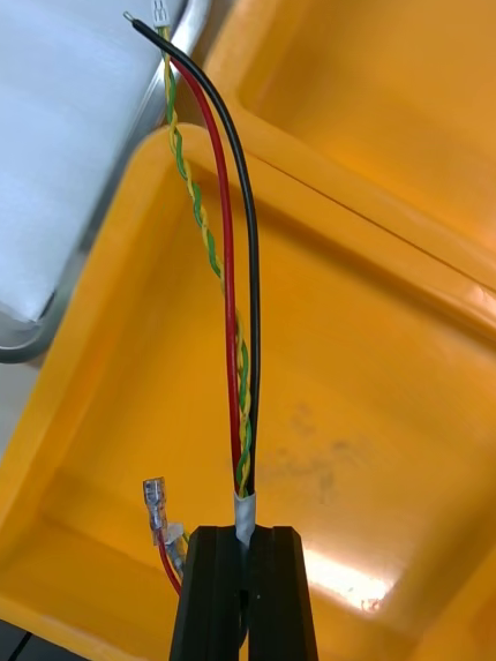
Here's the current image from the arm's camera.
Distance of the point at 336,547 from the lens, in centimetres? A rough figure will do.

33

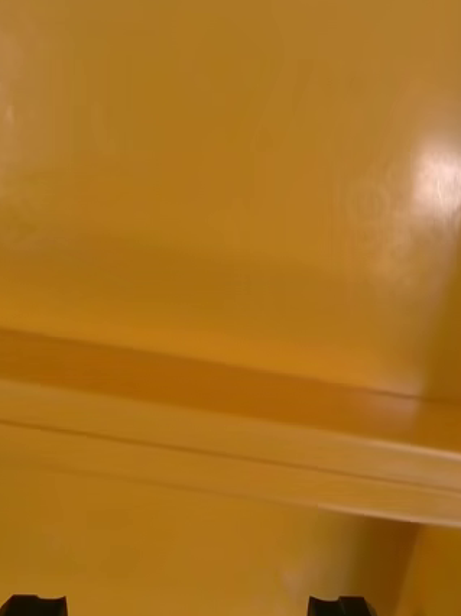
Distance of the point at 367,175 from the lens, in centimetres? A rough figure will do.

26

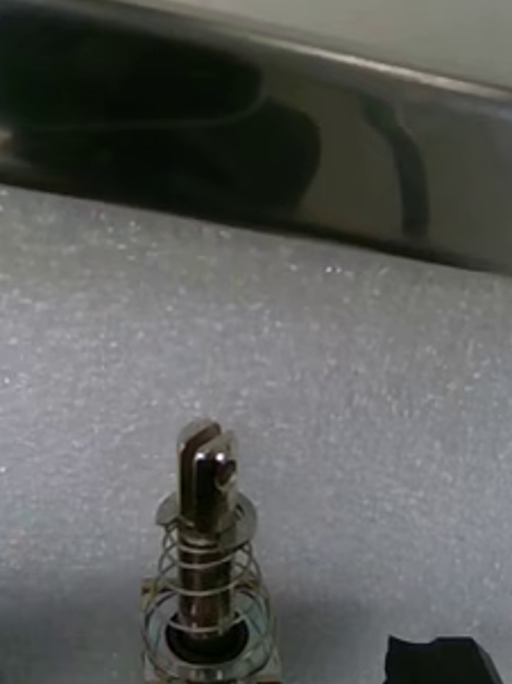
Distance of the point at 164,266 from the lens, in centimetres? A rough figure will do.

9

